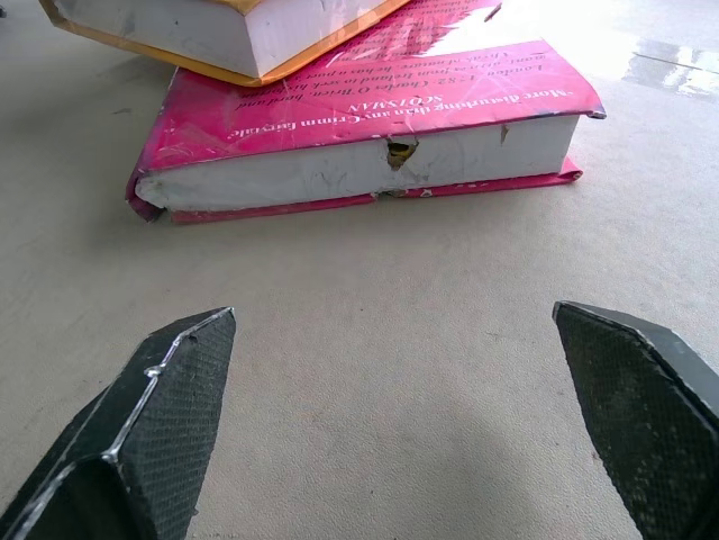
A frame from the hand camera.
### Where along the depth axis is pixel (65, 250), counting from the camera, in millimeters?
161 mm

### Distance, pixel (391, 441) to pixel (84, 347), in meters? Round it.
0.10 m

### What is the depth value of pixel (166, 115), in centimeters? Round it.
17 cm

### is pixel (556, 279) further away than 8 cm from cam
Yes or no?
yes

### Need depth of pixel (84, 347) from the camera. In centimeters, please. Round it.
13 cm

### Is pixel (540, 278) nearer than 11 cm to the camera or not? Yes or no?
no

